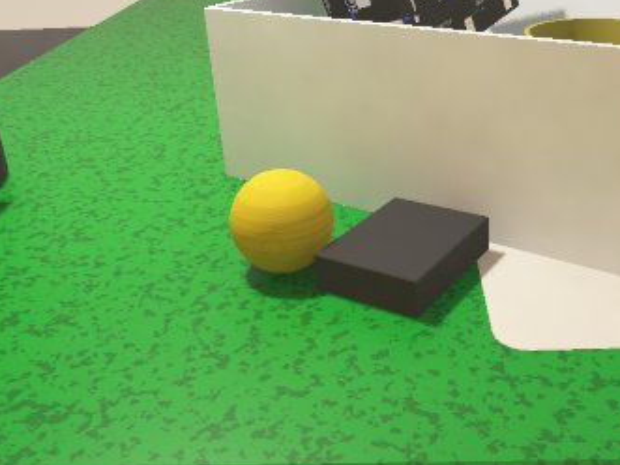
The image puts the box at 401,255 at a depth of 391 mm.
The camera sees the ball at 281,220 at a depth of 397 mm.
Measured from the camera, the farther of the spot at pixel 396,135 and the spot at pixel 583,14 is the spot at pixel 583,14.
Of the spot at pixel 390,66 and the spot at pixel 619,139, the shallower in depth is the spot at pixel 619,139.
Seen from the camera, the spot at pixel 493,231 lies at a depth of 437 mm.
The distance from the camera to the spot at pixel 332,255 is 397 mm.
